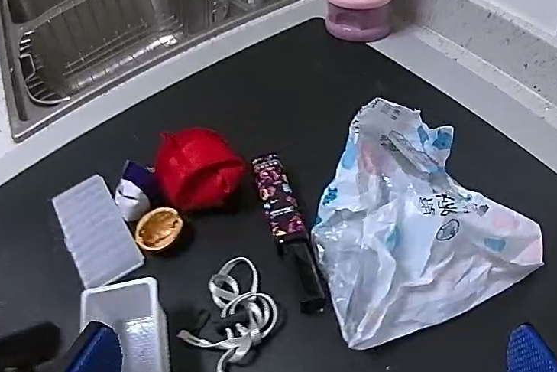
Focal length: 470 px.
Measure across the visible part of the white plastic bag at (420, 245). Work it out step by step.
Actual span ≈ 13.6 cm
Edge pixels: (351, 123), (459, 314)
Span in pixels = sqrt((459 - 351)^2 + (314 - 123)^2) = 219 px
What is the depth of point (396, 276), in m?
0.259
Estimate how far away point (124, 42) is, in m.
0.764
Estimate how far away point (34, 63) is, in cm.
56.6
